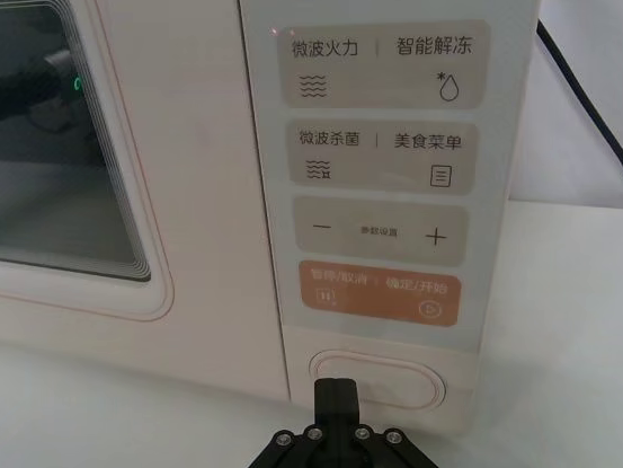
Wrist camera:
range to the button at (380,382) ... 18.5 cm
